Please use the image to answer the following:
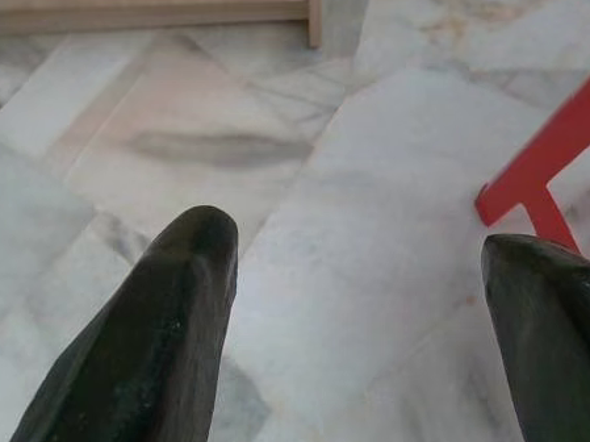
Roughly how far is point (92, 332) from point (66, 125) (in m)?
0.774

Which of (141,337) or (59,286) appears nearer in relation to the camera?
(141,337)

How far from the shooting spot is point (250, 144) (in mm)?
740

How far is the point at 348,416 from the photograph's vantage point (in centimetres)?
57.8

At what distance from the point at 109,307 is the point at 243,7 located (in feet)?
2.483

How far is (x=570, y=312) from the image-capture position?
68 mm

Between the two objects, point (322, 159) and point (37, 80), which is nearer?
point (322, 159)

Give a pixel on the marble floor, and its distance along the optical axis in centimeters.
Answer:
(333, 225), 67.9 centimeters

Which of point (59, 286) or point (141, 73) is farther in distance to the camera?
point (141, 73)

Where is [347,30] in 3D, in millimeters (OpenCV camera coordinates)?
(82, -297, 826)

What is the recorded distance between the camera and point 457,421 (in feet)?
1.877

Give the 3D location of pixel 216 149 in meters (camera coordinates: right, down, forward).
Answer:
(-0.108, -0.098, 0.738)

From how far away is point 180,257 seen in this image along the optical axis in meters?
0.076

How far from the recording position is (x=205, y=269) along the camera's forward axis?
0.077m

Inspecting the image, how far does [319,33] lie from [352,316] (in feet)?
1.394

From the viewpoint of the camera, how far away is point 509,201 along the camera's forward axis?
1.992 feet

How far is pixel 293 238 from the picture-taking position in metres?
0.674

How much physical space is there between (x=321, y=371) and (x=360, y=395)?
50 mm
